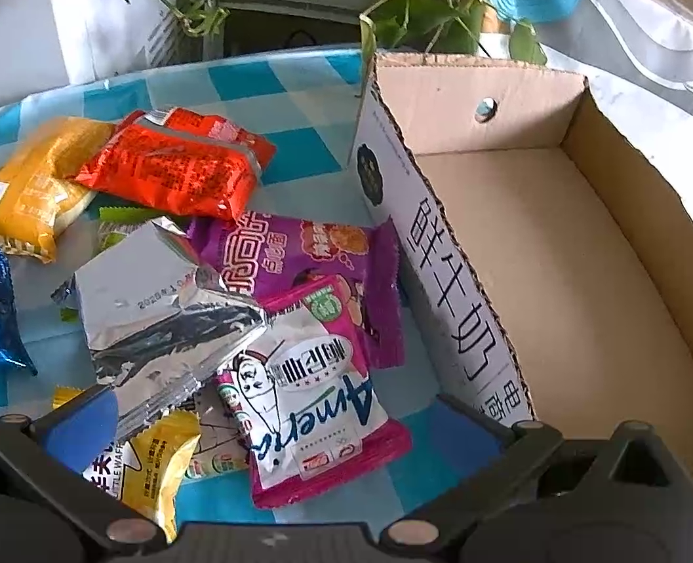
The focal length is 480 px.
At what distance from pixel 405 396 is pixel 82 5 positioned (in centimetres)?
39.2

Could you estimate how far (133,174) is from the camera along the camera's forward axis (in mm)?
235

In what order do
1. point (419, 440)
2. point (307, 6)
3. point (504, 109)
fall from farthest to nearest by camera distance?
point (307, 6) → point (504, 109) → point (419, 440)

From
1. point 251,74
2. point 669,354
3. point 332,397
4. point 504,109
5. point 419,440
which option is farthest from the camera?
point 251,74

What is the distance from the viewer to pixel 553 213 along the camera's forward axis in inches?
12.70

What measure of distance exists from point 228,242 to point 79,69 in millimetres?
263

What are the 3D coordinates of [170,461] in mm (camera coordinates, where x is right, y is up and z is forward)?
(-66, -71, 173)

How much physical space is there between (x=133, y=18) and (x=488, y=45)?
1.207ft

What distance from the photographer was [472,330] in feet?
0.68

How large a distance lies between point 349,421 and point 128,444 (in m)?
0.09

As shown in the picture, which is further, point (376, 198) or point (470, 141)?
point (470, 141)

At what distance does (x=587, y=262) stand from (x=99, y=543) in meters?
0.32

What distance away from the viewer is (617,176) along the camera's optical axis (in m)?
0.33

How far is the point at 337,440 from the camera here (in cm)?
19.3

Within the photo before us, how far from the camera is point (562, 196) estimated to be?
0.34 m

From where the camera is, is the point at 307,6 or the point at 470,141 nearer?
the point at 470,141

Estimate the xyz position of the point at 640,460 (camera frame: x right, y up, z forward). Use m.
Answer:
(0.056, -0.033, 0.074)

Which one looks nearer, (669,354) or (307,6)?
(669,354)

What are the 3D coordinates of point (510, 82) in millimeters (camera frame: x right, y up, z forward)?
(117, 134, 305)

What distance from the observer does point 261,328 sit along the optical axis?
18.6cm

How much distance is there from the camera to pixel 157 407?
0.558 ft

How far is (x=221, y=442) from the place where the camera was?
19.7 centimetres

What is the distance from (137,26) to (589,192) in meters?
0.48
